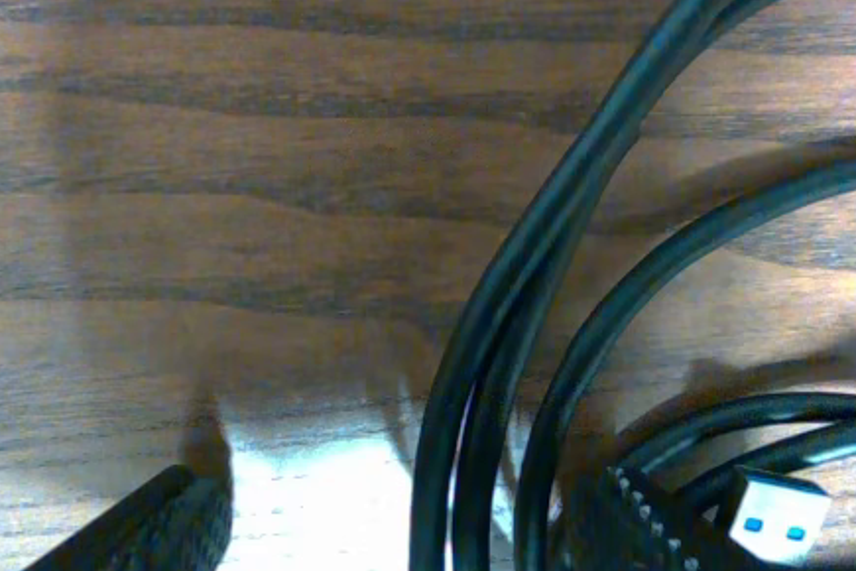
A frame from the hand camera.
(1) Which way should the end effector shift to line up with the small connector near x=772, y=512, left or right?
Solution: right
